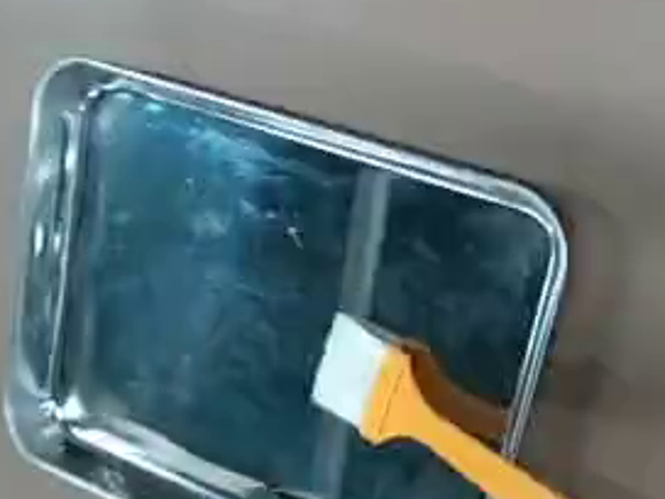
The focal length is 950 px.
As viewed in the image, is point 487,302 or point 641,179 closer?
point 641,179

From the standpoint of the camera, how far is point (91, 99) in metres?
0.472

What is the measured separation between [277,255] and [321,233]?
0.026m

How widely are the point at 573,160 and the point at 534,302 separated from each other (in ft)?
0.192

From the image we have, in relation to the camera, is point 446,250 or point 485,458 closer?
point 485,458

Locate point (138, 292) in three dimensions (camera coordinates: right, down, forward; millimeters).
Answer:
(-93, 22, 481)

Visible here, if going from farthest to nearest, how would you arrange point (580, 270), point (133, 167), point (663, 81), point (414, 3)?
point (133, 167), point (414, 3), point (580, 270), point (663, 81)

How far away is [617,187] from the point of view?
13.96 inches

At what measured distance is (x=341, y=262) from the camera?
42.0cm

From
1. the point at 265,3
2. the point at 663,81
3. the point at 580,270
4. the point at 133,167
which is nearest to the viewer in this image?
the point at 663,81

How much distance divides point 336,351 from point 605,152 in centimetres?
14.7

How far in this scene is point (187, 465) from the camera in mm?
480

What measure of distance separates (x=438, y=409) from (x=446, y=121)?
11.8 cm

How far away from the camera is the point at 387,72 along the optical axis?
0.399 meters

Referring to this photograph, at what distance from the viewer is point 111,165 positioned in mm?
477

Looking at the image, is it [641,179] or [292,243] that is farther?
[292,243]

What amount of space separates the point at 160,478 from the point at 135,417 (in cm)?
3.3

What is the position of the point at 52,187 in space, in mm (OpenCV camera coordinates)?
(-132, -29, 483)

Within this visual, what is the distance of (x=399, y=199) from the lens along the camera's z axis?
40.2cm

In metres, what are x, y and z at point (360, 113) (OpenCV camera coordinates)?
(0.013, -0.057, 0.408)

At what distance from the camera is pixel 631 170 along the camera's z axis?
351 millimetres

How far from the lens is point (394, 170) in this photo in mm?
401

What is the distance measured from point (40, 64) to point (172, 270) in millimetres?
122
